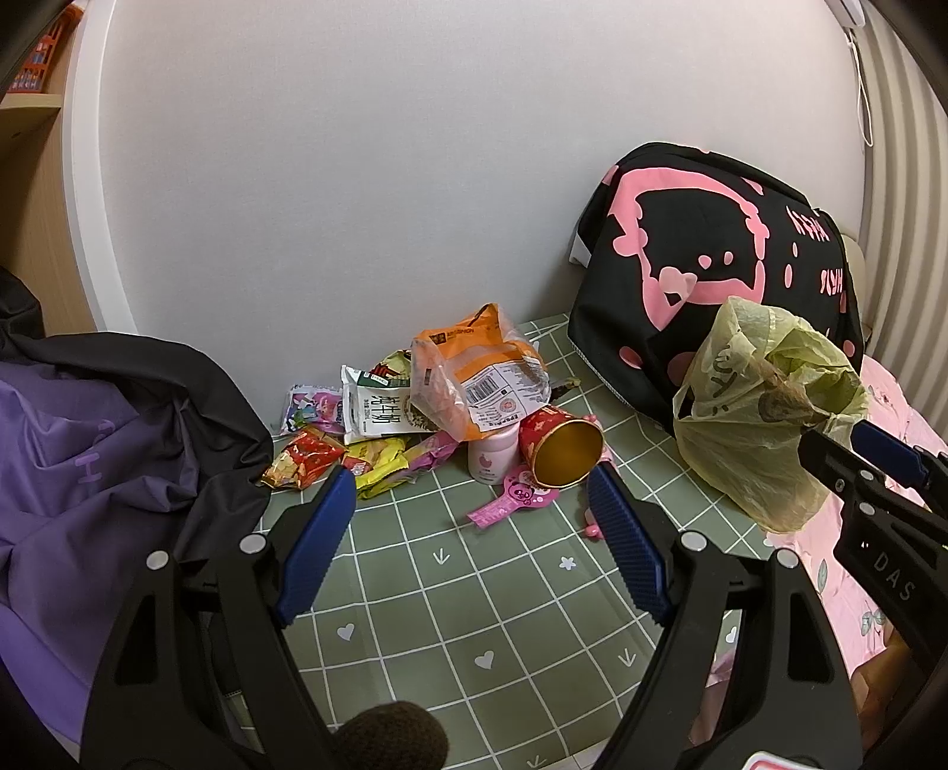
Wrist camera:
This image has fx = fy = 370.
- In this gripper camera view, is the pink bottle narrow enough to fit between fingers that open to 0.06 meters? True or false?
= true
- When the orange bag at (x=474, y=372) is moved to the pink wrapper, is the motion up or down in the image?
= down
